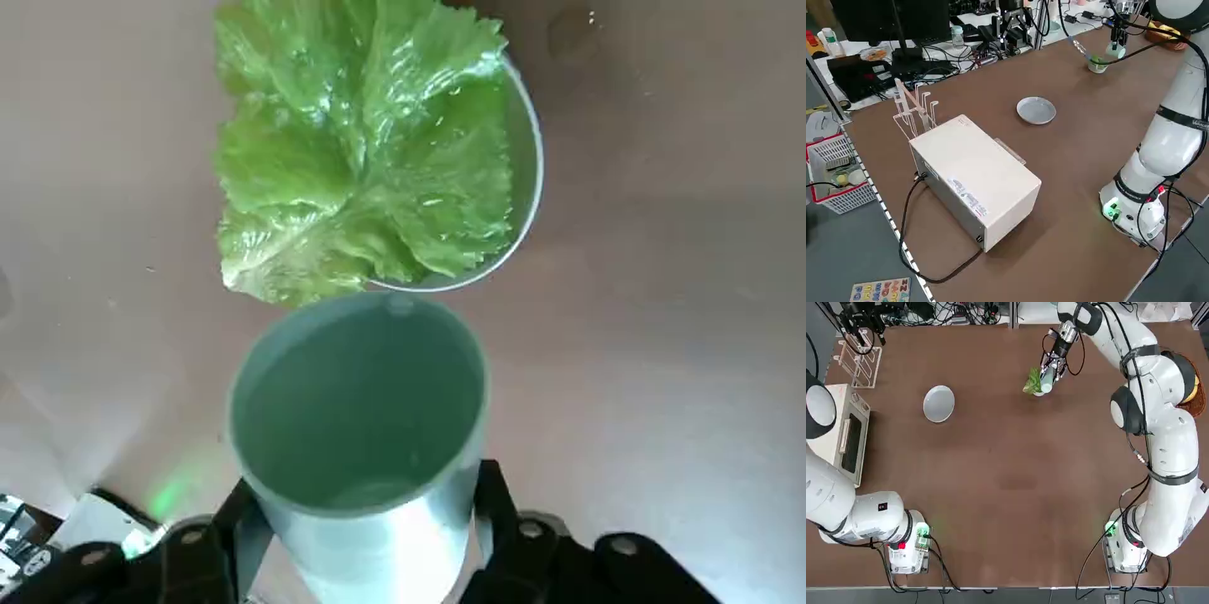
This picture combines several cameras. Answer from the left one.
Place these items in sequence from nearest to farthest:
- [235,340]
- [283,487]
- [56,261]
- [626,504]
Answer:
[283,487], [626,504], [235,340], [56,261]

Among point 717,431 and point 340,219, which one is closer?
point 340,219

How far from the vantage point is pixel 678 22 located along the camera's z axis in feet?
0.56

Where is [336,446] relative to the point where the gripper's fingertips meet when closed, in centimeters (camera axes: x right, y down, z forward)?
(-1.5, -0.5, 1.6)

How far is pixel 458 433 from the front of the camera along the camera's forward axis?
157 millimetres

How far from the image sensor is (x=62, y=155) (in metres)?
0.33

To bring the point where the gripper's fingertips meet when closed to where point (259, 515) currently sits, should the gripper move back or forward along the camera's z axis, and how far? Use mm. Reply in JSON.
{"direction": "back", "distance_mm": 26}

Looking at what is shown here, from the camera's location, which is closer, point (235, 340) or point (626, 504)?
point (626, 504)

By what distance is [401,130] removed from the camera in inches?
6.91

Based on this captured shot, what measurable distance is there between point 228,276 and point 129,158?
140 mm

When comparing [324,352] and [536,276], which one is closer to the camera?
[324,352]

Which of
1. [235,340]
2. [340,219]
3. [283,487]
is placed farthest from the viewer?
[235,340]

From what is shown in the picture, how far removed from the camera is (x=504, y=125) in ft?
0.55

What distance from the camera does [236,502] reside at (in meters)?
0.12

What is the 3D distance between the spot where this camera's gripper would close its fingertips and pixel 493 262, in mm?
95

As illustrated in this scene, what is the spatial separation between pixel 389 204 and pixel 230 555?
0.14 metres

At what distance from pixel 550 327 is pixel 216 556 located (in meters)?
0.21

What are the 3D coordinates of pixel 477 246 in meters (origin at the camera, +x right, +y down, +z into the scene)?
(0.028, -0.022, 0.193)

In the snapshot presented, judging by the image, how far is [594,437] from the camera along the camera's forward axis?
0.30m

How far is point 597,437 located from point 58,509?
3.660ft

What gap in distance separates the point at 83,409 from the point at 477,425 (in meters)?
0.65

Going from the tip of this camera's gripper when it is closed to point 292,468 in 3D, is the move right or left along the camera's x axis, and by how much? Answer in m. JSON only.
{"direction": "left", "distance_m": 0.028}

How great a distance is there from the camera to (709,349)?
0.779 ft

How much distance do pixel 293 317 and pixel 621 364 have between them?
0.19 m

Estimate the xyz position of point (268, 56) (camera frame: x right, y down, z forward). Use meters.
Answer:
(-0.046, -0.085, 0.166)

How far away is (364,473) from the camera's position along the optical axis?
0.18 m

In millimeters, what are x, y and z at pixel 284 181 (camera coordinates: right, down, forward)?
(-46, -47, 186)
